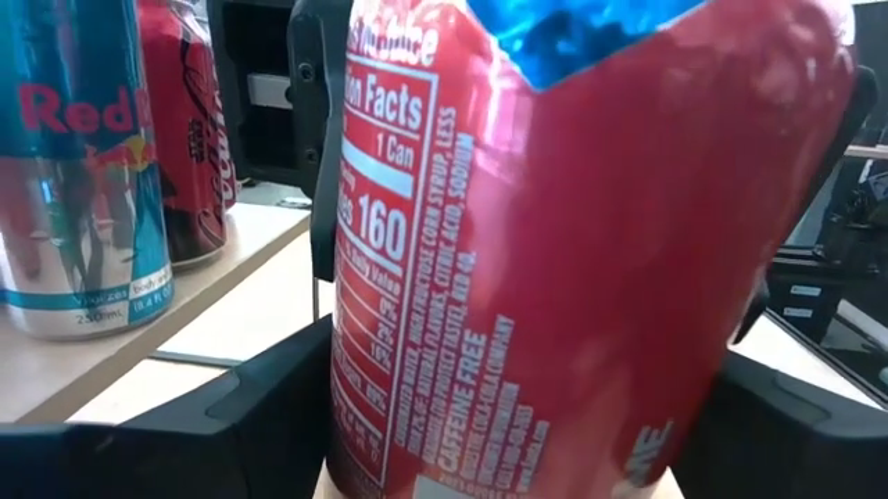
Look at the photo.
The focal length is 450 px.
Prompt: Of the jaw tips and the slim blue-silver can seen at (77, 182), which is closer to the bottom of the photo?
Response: The jaw tips are closer to the bottom edge than the slim blue-silver can seen at (77, 182).

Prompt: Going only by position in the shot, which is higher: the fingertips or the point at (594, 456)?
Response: The fingertips are higher in the shot.

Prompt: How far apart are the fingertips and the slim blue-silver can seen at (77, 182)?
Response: My estimate: 140 mm.

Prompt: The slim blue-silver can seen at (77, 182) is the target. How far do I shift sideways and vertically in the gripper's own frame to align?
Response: Shift 129 mm to the left and 28 mm up.

